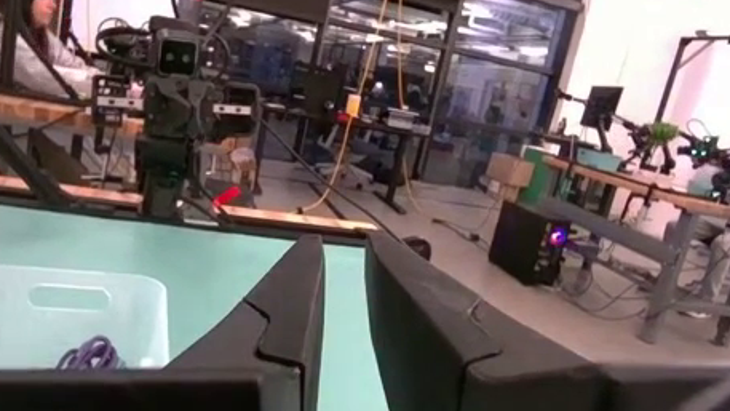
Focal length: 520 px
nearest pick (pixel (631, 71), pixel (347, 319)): Pixel (347, 319).
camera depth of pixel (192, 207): 0.76 meters.
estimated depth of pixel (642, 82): 5.20 meters.
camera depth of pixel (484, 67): 5.51 meters.
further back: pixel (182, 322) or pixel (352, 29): Pixel (352, 29).
